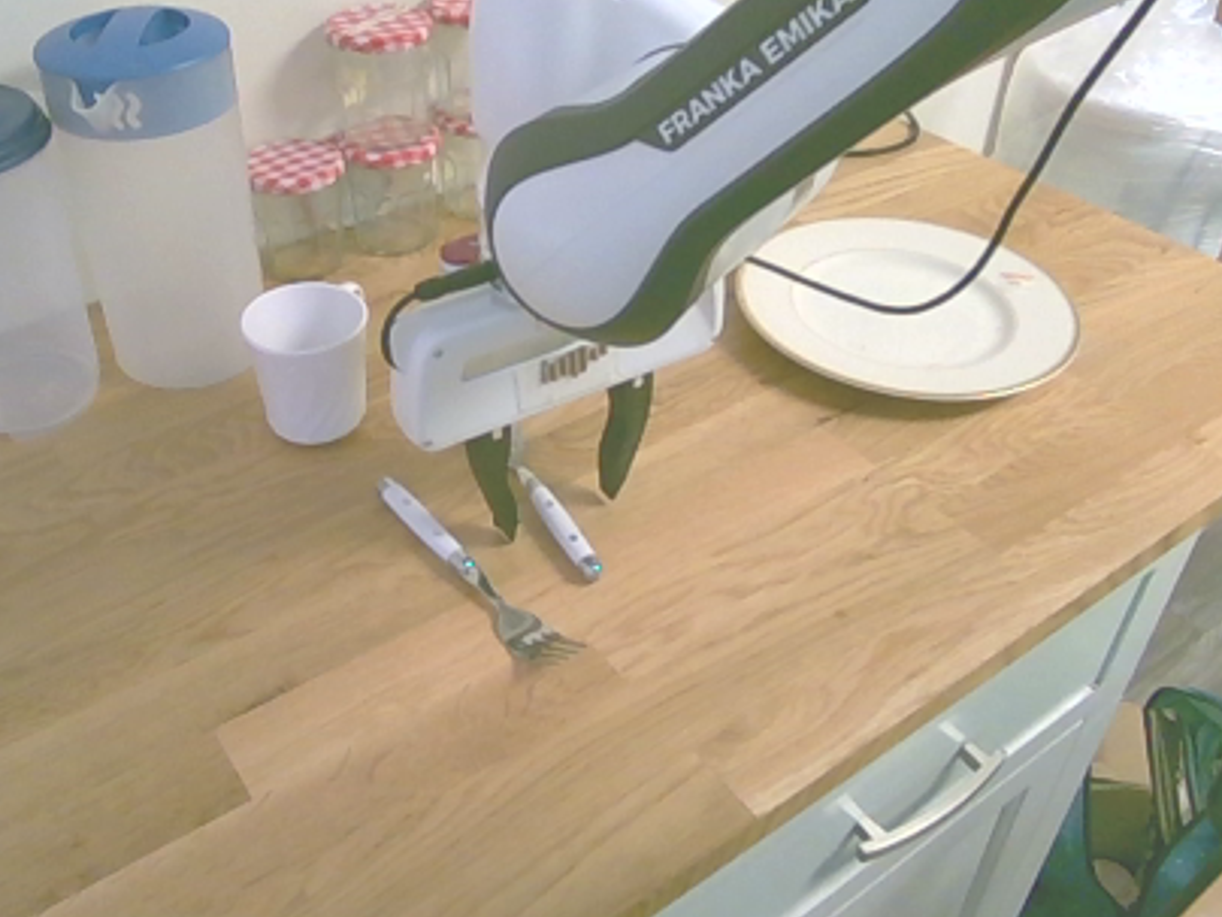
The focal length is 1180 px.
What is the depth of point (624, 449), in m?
0.72
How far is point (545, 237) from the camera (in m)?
0.45
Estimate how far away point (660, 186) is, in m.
0.42
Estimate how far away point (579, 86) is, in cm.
52.8
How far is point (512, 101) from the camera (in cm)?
53.9
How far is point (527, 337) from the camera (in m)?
0.63
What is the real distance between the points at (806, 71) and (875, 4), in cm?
2.9
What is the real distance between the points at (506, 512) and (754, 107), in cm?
36.1
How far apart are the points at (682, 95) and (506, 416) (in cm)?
27.9
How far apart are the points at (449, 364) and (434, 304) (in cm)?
3.2
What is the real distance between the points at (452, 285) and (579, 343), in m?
0.09
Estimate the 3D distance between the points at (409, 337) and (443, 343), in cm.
1.9
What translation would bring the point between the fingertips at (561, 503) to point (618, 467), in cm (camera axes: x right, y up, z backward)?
3.6, 2.3, 0.0
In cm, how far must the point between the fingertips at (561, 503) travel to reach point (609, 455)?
4.3
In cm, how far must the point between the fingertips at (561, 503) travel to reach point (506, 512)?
5.0
